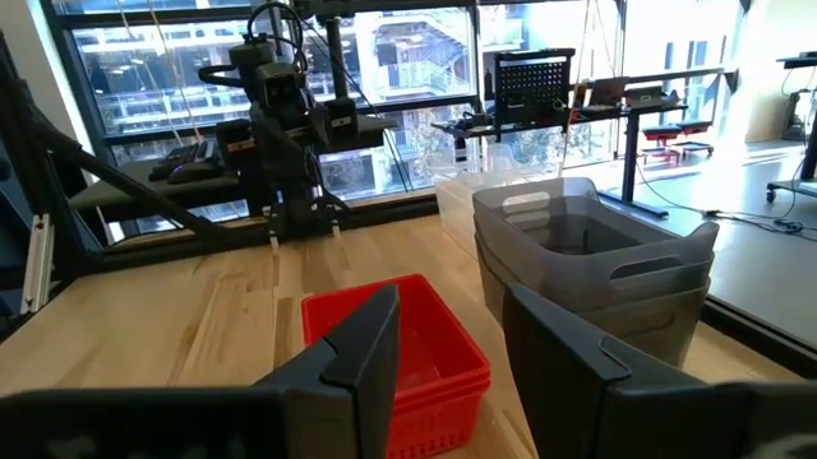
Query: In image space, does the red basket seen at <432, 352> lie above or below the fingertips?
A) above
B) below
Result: B
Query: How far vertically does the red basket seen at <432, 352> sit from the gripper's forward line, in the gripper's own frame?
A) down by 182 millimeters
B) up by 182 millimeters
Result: A
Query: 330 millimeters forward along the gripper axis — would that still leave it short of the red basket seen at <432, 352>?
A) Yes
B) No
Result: B
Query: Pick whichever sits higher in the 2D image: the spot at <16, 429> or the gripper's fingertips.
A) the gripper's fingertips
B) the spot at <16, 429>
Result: A
